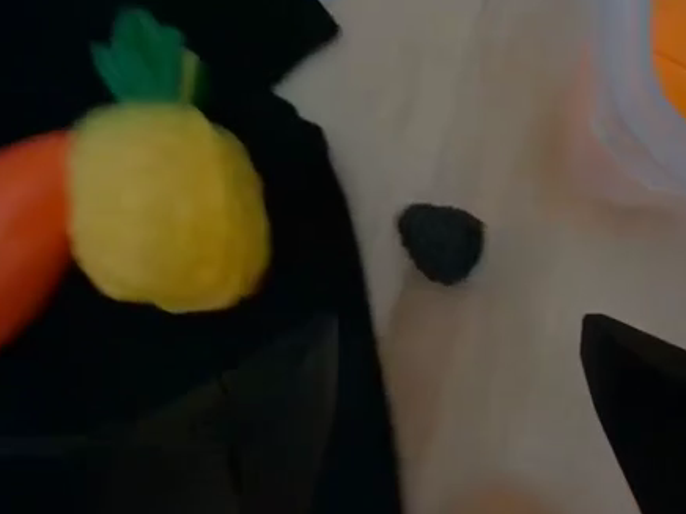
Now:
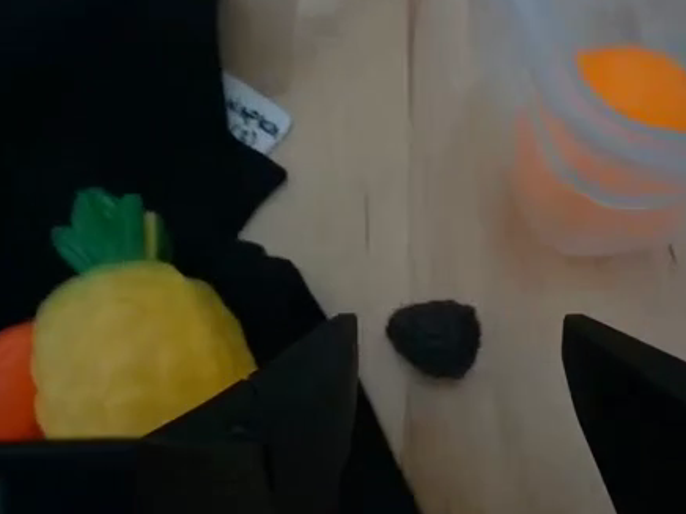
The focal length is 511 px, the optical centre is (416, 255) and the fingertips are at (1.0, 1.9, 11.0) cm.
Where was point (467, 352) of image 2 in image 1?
[465, 264]
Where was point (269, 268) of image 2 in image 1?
[298, 130]
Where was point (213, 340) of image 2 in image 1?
[228, 199]
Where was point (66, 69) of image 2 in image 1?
out of view
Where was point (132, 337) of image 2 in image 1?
[156, 181]
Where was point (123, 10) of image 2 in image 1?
out of view
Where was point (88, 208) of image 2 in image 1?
[130, 32]
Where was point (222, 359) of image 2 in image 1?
[234, 218]
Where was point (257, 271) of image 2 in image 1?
[285, 130]
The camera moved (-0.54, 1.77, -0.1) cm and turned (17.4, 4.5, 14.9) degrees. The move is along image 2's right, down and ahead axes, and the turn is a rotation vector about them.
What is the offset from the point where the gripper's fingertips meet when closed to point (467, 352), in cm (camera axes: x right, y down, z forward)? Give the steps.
In image 1: (465, 264)
Lens distortion: small
Corrected for the turn = (465, 264) rotated by (-17.4, -4.5, -14.9) degrees = (448, 414)
Shift in y = 414 − 352 = 62 px
Pixels from centre = 414 − 255 = 159 px
Depth = (focal length × move down − pixels from centre × move ahead) / shift = (511 × 1.77 − 159 × (-0.1)) / 62 = (904.47 − (-15.9)) / 62 = 920.37 / 62 = 14.8 cm
Right of the camera = (x − centre x) × depth / focal length = (467 − 416) × 14.8 / 511 = 1.5 cm
Down from the camera = (y − centre y) × depth / focal length = (352 − 255) × 14.8 / 511 = 2.8 cm
From the fingertips = (right, down, depth) − fingertips = (1.5, 2.8, 14.8) − (1.0, 1.9, 11.0) = (0.5, 0.9, 3.8) cm
Between the fingers? no
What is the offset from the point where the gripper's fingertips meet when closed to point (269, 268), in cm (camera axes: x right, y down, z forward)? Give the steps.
In image 1: (298, 130)
Lens distortion: small
Corrected for the turn = (298, 130) rotated by (-17.4, -4.5, -14.9) degrees = (249, 325)
Shift in y = 325 − 268 = 57 px
Pixels from centre = 325 − 255 = 70 px
Depth = (focal length × move down − pixels from centre × move ahead) / shift = (511 × 1.77 − 70 × (-0.1)) / 57 = (904.47 − (-7)) / 57 = 911.47 / 57 = 16.0 cm
Right of the camera = (x − centre x) × depth / focal length = (269 − 416) × 16.0 / 511 = -4.6 cm
Down from the camera = (y − centre y) × depth / focal length = (268 − 255) × 16.0 / 511 = 0.4 cm
From the fingertips = (right, down, depth) − fingertips = (-4.6, 0.4, 16.0) − (1.0, 1.9, 11.0) = (-5.6, -1.5, 5.0) cm
Between the fingers? no
